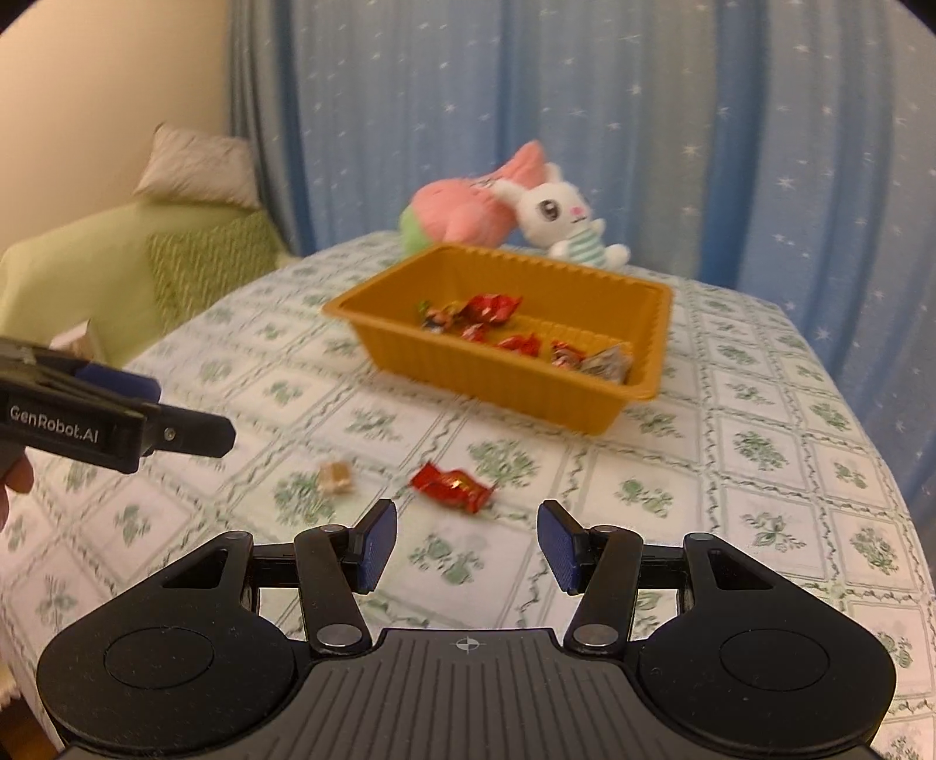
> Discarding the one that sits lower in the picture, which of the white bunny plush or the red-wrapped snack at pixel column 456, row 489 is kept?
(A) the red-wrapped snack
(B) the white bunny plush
B
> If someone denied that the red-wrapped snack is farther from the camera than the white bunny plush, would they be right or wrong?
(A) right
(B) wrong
A
